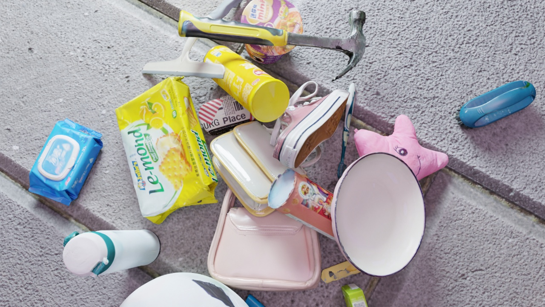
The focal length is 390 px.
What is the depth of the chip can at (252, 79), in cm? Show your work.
Opposite edges: (203, 59), (285, 110)
True size parallel to the image plane ≈ 16.9 cm
Apparent size = √((285 - 203)² + (110 - 59)²) = 97 px
Distance = focal length · true size / apparent size = 390 · 16.9 / 97 = 67.9 cm
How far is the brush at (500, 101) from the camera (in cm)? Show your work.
Opposite edges: (457, 120), (534, 87)
True size parallel to the image plane ≈ 15.2 cm
Apparent size = √((534 - 457)² + (120 - 87)²) = 84 px
Distance = focal length · true size / apparent size = 390 · 15.2 / 84 = 70.6 cm
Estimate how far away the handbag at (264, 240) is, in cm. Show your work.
Opposite edges: (207, 254), (320, 254)
True size parallel to the image plane ≈ 20.3 cm
Apparent size = 320 - 207 = 113 px
Distance = focal length · true size / apparent size = 390 · 20.3 / 113 = 70.1 cm
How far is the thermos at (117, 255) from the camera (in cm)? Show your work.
Opposite edges: (62, 254), (159, 252)
True size parallel to the image plane ≈ 15.7 cm
Apparent size = √((159 - 62)² + (254 - 252)²) = 97 px
Distance = focal length · true size / apparent size = 390 · 15.7 / 97 = 63.1 cm
